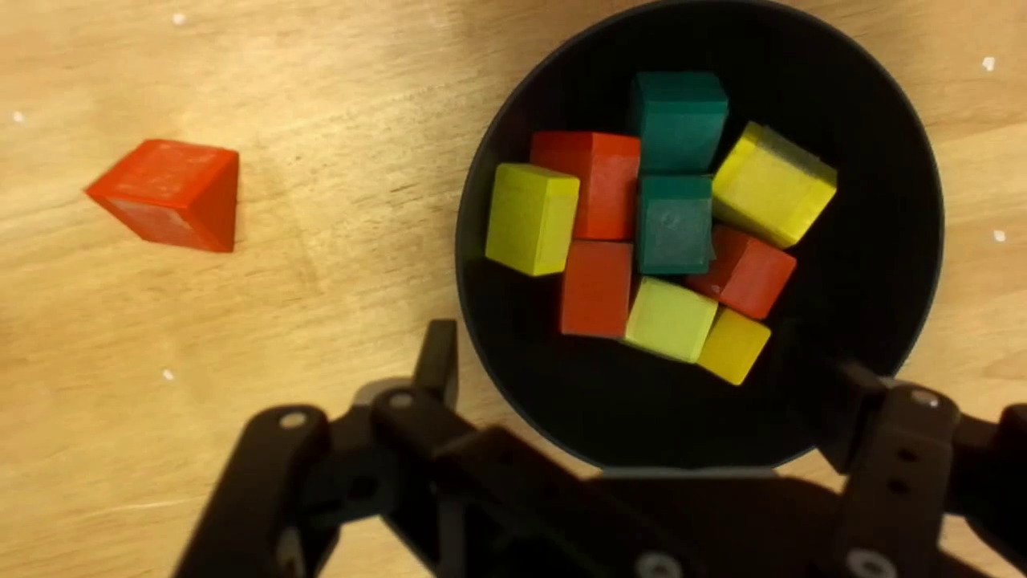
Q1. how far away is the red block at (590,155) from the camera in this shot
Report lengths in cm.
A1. 21.9

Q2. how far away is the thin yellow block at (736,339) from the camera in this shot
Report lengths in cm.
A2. 24.6

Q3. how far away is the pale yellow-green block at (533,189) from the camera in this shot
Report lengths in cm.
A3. 21.4

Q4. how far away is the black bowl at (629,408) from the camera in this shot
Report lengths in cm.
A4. 26.2

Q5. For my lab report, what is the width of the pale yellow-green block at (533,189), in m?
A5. 0.032

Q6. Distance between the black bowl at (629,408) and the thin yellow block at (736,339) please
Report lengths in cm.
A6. 5.5

